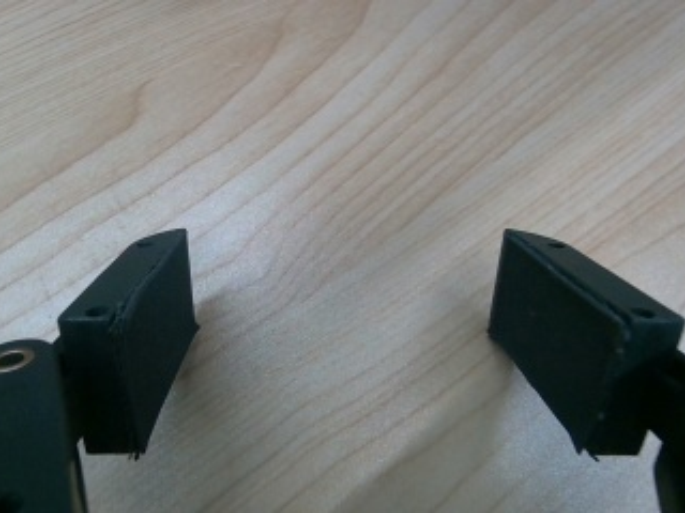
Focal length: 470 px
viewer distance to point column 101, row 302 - 0.06 metres
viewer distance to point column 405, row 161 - 0.13 metres
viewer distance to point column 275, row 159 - 0.13 metres
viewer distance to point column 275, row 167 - 0.12 metres
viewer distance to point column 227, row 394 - 0.10 metres
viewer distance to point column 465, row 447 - 0.09 metres
